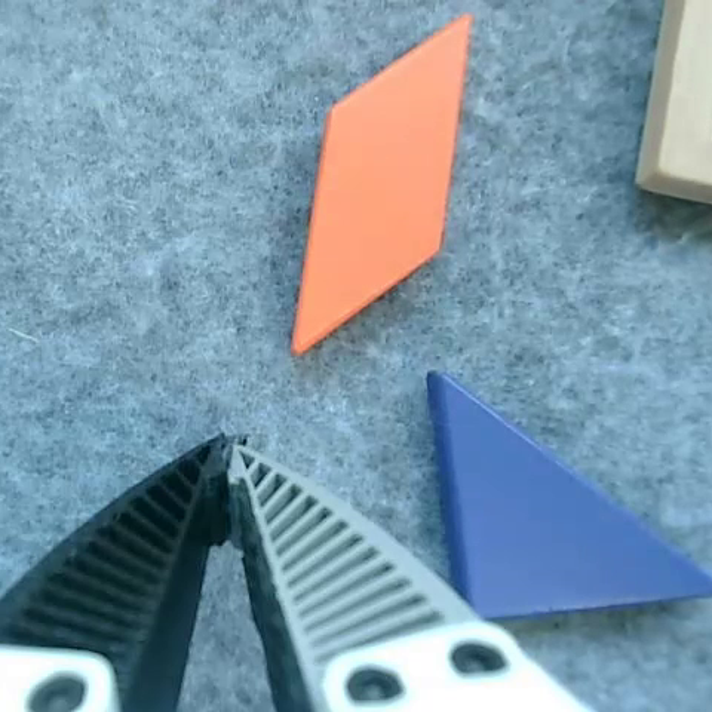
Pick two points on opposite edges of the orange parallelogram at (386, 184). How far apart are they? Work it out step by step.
Real size ~ 2.4 cm
Edge pixels: (317, 174), (446, 194)
Apparent size = sqrt((446 - 317)**2 + (194 - 174)**2) = 131 px
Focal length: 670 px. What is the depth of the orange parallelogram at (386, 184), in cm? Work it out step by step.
Distance = focal length * real size / apparent size = 670 * 2.4 / 131 = 12.3 cm
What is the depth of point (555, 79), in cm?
13.6
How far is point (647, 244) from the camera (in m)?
0.133
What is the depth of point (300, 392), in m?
0.132
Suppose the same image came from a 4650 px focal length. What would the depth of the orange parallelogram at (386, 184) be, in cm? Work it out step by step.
Distance = focal length * real size / apparent size = 4650 * 2.4 / 131 = 85.2 cm
